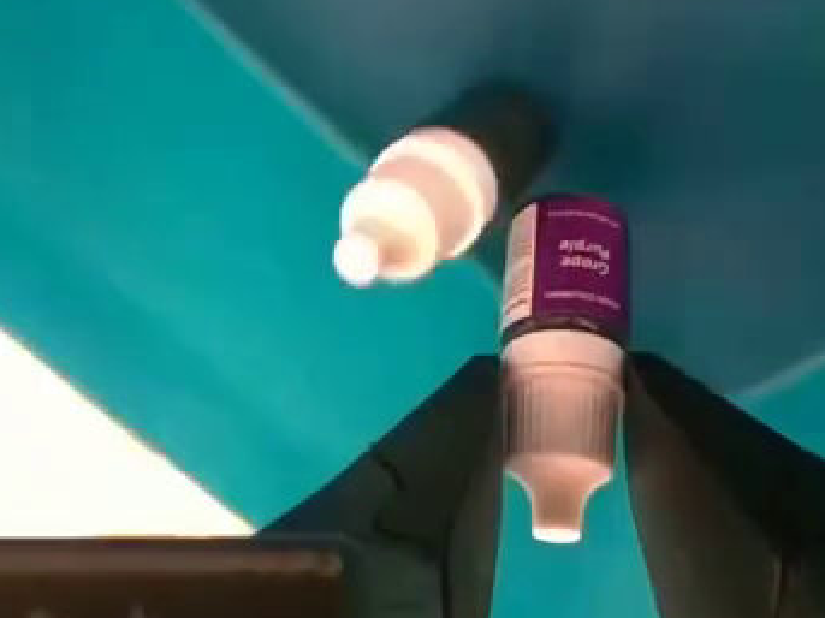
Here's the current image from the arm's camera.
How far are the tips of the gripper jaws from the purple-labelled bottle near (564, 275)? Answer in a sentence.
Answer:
The Euclidean distance from the gripper fingertips to the purple-labelled bottle near (564, 275) is 0.017 metres.
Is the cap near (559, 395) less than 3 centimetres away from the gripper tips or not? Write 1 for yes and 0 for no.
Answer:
1
